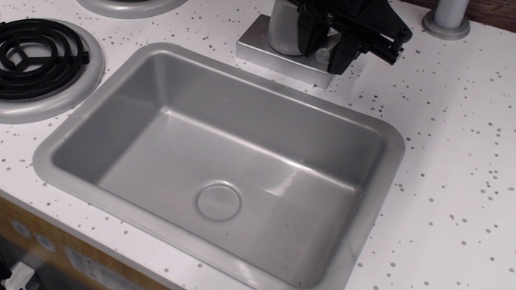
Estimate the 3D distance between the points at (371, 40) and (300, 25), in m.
0.06
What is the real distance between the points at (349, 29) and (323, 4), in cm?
2.9
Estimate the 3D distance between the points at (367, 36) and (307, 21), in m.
0.05
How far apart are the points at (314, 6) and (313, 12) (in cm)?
0.5
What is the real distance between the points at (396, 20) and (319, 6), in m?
0.06
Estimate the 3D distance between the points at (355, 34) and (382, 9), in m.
0.03
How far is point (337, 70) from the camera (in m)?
0.44
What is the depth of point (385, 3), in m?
0.41
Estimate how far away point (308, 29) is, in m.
0.43
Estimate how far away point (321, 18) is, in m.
0.43
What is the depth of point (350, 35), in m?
0.41
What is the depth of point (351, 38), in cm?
40.9
